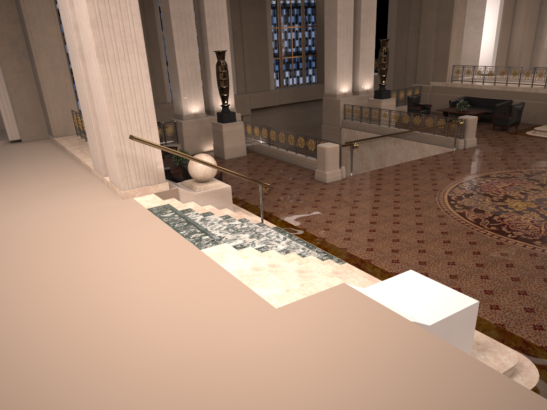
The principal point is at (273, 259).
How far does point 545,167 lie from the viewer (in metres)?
10.9

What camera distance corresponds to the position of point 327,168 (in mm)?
10591

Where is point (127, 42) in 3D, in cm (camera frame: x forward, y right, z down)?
(643, -199, -296)

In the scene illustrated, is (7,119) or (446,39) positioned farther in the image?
(446,39)

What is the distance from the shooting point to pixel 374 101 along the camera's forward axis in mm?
15896

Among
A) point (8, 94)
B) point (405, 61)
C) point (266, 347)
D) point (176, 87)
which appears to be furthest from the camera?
point (405, 61)

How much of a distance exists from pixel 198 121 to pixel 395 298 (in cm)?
1091

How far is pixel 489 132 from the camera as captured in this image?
14.7 meters

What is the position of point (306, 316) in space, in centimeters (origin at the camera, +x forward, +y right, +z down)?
(393, 27, 48)

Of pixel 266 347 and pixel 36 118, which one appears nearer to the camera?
pixel 266 347

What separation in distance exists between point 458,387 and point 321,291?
5.78 feet

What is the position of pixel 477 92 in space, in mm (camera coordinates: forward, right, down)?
(16995, 7378, -6031)

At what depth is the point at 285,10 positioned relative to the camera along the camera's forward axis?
22.3 meters

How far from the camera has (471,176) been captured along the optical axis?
10617mm

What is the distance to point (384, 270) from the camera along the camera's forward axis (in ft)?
21.9

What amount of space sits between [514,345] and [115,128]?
5.83 m

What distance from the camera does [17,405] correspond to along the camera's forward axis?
123 inches

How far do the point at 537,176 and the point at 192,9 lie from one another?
387 inches

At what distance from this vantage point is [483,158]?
39.2 feet

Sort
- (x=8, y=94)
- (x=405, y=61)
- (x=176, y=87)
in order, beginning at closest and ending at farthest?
(x=8, y=94) → (x=176, y=87) → (x=405, y=61)

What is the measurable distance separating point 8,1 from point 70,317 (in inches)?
398

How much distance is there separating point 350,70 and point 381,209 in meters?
9.44

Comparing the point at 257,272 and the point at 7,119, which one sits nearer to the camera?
the point at 257,272
